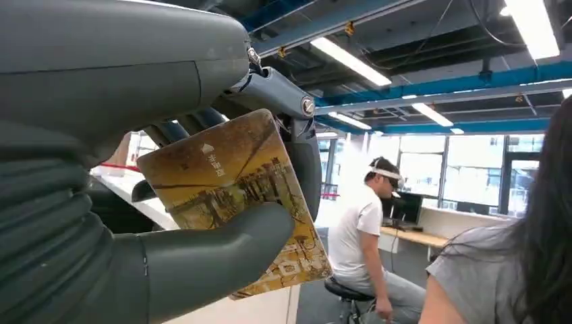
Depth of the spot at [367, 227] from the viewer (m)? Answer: about 1.60 meters
